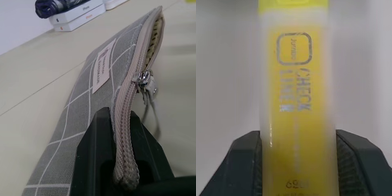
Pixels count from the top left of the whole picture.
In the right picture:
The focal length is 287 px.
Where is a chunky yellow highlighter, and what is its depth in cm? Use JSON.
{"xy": [296, 83], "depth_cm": 8.9}
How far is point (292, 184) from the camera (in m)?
0.085
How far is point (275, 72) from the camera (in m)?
0.090
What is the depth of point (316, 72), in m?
0.089
